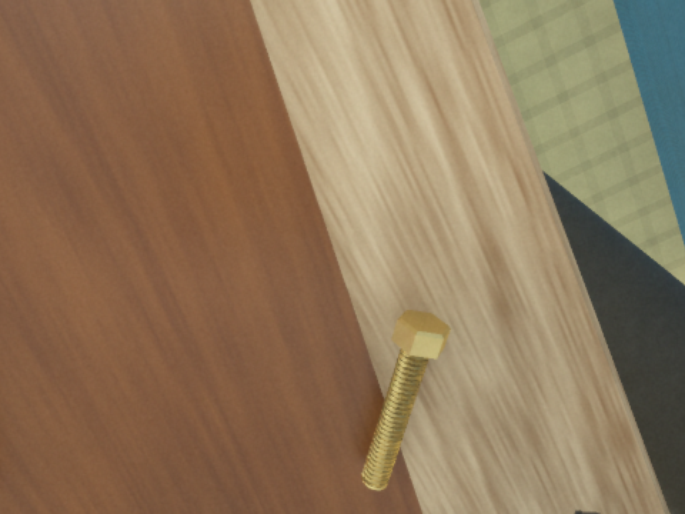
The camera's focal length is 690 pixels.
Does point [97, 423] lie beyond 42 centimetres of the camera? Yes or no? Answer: no
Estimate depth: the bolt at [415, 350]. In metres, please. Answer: 0.173 metres
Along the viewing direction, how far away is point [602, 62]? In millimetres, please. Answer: 937 millimetres
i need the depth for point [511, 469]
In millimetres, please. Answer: 211 millimetres
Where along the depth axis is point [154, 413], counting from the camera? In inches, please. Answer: 7.4 inches
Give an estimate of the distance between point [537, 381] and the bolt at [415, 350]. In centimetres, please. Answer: 4.6 centimetres
